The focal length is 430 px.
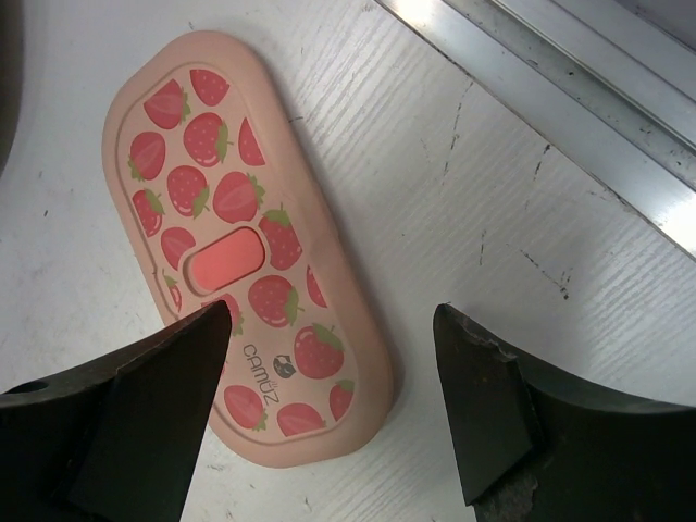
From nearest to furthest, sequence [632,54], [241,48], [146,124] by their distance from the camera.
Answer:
[632,54]
[241,48]
[146,124]

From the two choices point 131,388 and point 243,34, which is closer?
point 131,388

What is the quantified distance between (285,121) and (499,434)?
135 millimetres

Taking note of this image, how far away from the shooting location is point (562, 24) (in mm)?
136

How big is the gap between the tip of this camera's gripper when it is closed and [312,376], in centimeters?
3.9

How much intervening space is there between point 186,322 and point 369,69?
10.9cm

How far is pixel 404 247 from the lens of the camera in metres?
0.161

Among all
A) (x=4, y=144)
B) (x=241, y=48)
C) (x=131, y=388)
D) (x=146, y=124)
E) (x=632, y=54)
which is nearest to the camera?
(x=131, y=388)

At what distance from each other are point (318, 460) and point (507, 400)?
0.406 feet

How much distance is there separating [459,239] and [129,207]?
0.503ft

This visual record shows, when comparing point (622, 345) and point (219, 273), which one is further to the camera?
point (219, 273)

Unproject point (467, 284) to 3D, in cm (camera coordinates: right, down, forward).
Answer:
(4.3, 0.6, 15.4)

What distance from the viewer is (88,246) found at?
0.761ft

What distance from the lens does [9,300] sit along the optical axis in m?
0.270

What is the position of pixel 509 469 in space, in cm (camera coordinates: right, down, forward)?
(3.1, 3.9, 8.1)

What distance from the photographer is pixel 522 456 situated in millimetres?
75

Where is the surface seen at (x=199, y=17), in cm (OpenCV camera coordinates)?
(-6.4, -10.8, 18.2)

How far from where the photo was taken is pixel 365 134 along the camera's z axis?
160 millimetres

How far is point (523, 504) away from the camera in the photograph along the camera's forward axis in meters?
0.079

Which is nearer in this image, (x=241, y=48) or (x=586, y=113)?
(x=586, y=113)

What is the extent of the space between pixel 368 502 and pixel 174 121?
186 millimetres

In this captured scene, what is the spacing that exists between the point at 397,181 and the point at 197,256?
0.311ft

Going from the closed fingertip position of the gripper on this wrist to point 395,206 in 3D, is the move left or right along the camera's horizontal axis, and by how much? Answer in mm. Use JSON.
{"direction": "right", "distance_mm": 24}

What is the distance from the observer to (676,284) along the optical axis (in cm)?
12.9

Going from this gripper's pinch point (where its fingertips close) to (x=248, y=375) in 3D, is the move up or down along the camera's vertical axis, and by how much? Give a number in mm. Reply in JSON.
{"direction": "down", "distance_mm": 31}

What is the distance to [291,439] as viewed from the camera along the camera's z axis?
18.4 centimetres

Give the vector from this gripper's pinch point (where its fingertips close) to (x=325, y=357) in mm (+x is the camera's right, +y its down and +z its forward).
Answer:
(-3, 19, 21)
